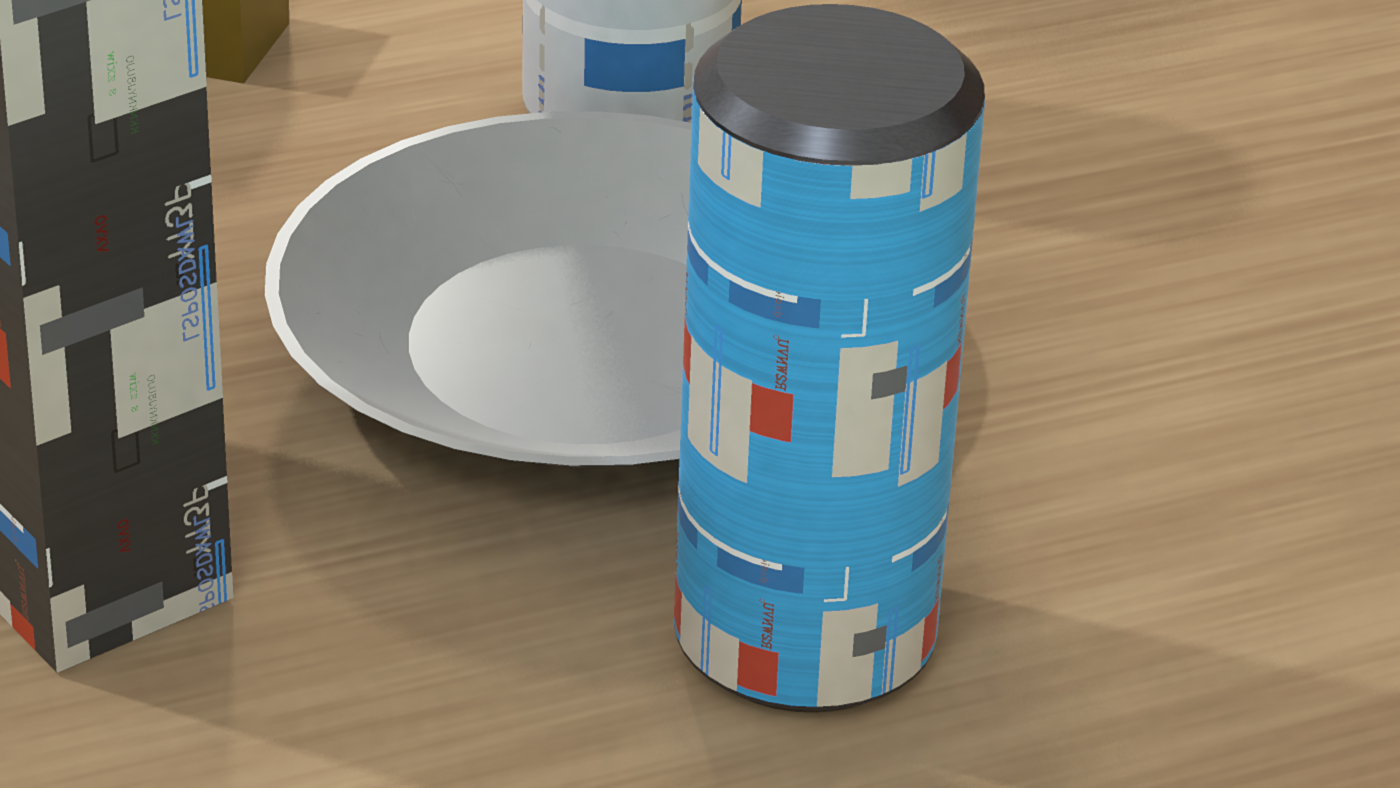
As the crow flies, the can at pixel <822, 351> to the plate at pixel <501, 286> is 18 cm.
The point at <9, 196> has a depth from the camera of 66 cm.
How much farther the point at <530, 392> is than the can at pixel <822, 351> from the camera: 13 cm.
Between the point at <52, 583> and the plate at pixel <501, 286>, the lens is nearest to the point at <52, 583>.
Depth comparison of the point at <676, 377> and the point at <887, 380>: the farther is the point at <676, 377>.
The picture puts the point at <675, 238> at a depth of 85 cm.
Relative to the camera, the point at <93, 454> sits at a depth of 70 cm.
